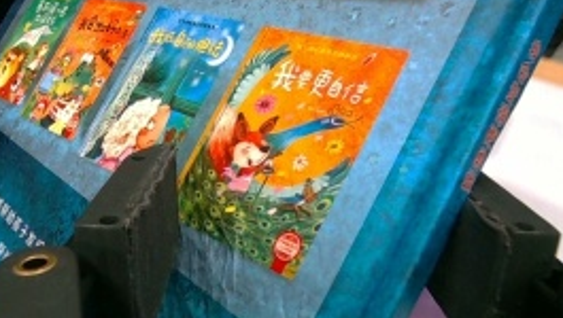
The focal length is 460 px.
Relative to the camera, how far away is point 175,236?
0.091 metres

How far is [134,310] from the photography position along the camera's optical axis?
0.227ft

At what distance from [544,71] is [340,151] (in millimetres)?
430

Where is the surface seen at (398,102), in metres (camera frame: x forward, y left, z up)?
(0.084, -0.021, 0.010)

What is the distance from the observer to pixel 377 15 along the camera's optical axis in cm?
9.3

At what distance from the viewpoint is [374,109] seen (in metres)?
0.085

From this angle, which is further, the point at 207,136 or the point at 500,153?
the point at 500,153

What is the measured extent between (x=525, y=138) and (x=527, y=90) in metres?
0.070

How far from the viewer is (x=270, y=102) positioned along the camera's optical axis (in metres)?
0.098

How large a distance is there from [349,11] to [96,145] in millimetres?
81

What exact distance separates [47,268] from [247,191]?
40 millimetres

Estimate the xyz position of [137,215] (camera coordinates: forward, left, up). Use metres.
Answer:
(0.071, 0.023, -0.009)

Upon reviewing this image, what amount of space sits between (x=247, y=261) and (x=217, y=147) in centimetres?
2.7

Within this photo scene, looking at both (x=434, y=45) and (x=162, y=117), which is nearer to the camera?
(x=434, y=45)

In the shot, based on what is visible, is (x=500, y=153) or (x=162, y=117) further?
(x=500, y=153)

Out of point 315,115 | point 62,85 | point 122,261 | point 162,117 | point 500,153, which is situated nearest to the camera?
point 122,261

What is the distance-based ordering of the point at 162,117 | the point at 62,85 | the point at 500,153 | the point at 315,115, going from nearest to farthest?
the point at 315,115, the point at 162,117, the point at 62,85, the point at 500,153

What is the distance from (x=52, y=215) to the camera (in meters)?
0.129

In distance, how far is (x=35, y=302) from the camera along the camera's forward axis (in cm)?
5.6

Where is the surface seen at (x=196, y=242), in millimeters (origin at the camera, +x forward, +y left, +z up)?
(93, 17, -17)

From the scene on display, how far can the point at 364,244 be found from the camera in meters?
0.077

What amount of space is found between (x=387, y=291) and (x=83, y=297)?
0.046m

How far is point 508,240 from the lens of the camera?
70 millimetres
